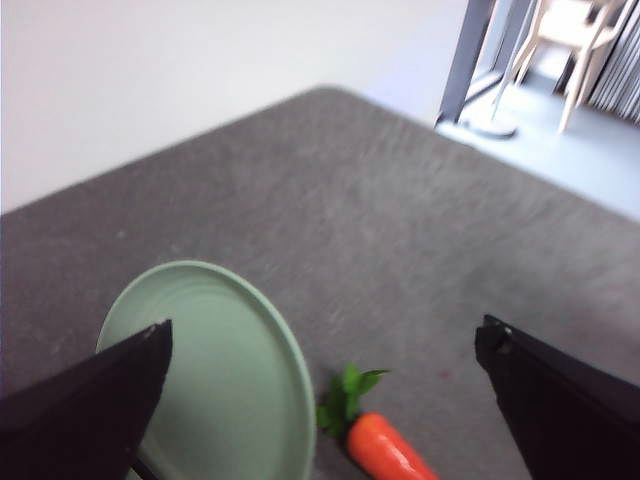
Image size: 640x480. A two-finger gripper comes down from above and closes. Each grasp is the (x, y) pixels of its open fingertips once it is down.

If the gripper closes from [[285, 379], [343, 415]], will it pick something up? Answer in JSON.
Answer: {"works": false, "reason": "finger_hits_object"}

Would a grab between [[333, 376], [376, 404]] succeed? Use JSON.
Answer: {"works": true}

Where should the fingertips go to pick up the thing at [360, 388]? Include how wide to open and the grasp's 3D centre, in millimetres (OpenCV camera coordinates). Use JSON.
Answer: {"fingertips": [[331, 379], [372, 410]], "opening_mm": 47, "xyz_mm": [22, 142, 419]}

